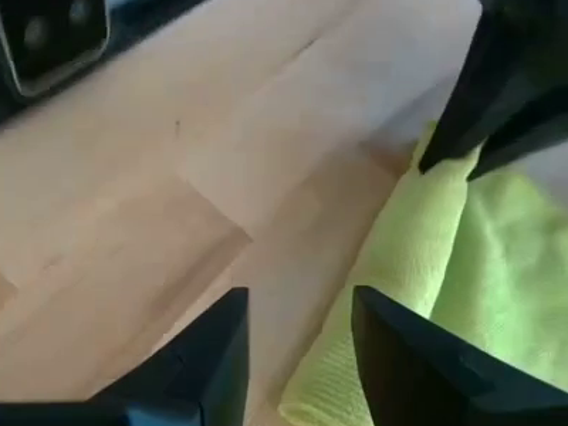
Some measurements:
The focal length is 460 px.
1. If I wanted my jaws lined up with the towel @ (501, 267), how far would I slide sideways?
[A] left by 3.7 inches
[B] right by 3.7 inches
[B] right by 3.7 inches
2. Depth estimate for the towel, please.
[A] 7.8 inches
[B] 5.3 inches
[A] 7.8 inches
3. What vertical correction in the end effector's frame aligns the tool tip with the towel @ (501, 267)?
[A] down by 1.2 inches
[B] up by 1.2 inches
[A] down by 1.2 inches
